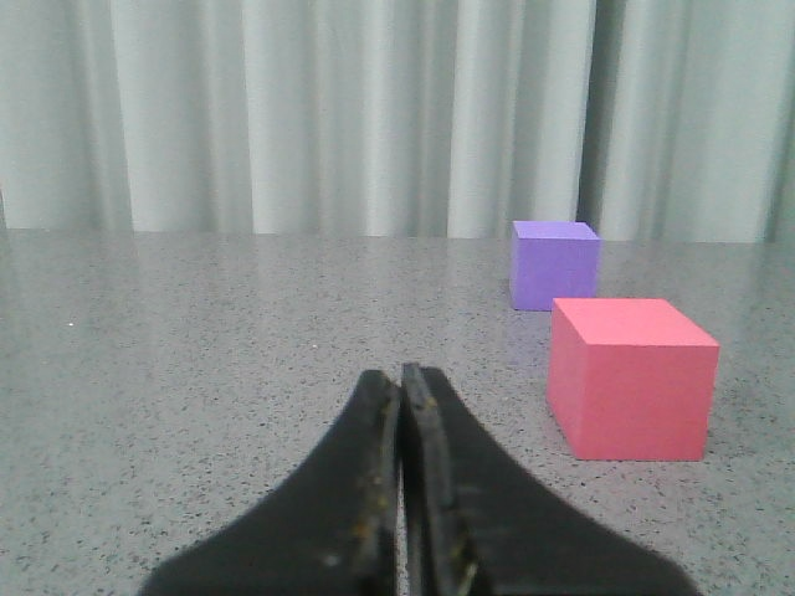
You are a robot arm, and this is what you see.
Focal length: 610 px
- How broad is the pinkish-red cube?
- 0.080m.
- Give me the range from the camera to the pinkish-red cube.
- 0.278m.
